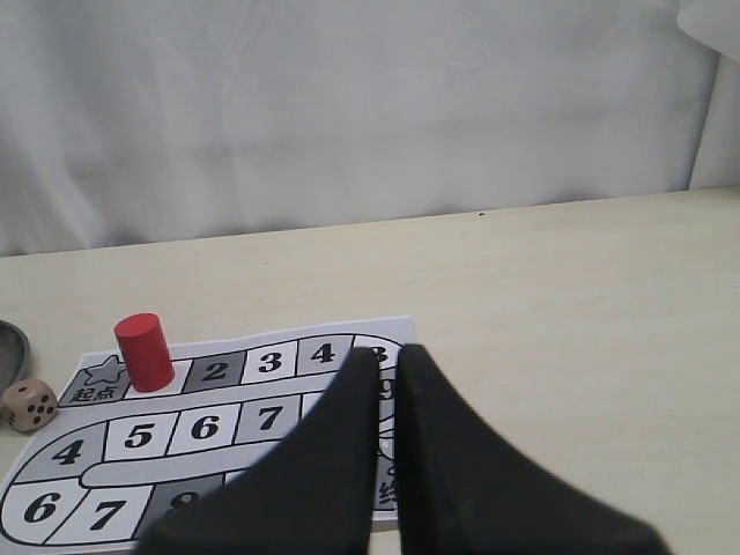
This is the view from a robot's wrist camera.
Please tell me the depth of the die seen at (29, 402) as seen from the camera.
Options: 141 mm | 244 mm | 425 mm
425 mm
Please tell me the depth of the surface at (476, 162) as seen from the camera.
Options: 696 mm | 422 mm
696 mm
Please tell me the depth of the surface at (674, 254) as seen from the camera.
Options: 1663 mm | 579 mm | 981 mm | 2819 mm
579 mm
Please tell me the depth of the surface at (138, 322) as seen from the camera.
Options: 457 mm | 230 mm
457 mm
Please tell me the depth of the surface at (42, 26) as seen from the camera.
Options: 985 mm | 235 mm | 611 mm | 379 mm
611 mm
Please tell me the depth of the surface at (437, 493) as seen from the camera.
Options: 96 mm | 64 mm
64 mm
